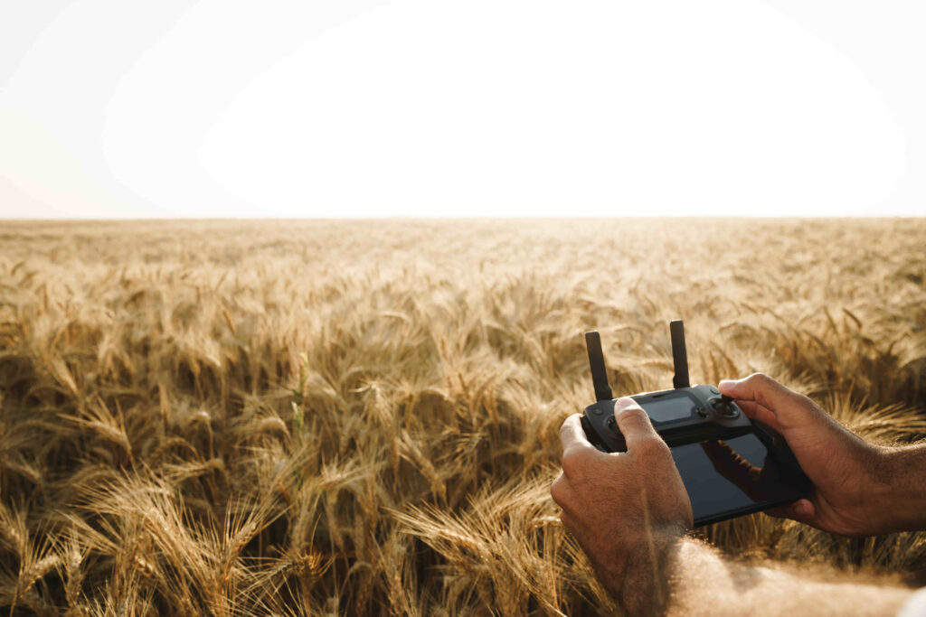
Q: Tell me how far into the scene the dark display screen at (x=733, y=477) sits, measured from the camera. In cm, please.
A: 41.5
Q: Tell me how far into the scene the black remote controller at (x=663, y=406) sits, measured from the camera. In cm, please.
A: 43.5
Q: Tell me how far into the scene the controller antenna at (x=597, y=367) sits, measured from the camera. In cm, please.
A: 43.3
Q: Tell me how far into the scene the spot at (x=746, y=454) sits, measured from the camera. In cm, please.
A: 43.3
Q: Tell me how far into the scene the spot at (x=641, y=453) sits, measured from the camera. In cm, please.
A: 36.2
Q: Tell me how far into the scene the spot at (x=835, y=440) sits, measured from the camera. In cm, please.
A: 43.1
